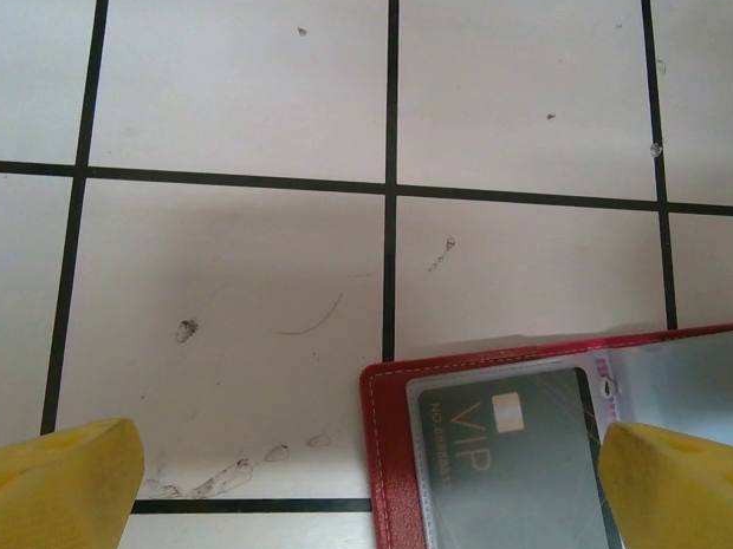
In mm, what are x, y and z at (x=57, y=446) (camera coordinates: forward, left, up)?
(78, 52, -29)

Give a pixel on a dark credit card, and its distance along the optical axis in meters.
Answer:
(514, 455), 0.139 meters

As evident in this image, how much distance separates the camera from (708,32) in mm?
182

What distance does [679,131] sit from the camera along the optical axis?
0.174m

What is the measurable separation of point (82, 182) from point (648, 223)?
0.630 feet

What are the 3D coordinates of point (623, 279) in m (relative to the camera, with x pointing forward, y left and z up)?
(0.162, -0.089, -0.002)

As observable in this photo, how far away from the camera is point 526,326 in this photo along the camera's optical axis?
155 millimetres

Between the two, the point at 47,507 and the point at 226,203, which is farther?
the point at 226,203

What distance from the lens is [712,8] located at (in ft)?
0.604

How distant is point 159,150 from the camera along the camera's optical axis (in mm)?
150

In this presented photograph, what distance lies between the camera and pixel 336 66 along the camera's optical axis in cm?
16.2

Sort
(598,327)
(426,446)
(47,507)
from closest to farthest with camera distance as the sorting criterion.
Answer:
(47,507)
(426,446)
(598,327)

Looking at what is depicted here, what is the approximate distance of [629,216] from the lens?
0.544 ft

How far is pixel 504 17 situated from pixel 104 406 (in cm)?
19.0

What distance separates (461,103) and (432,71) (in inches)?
0.61

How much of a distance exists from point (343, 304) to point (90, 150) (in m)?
0.095

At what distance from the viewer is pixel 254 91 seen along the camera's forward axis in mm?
157
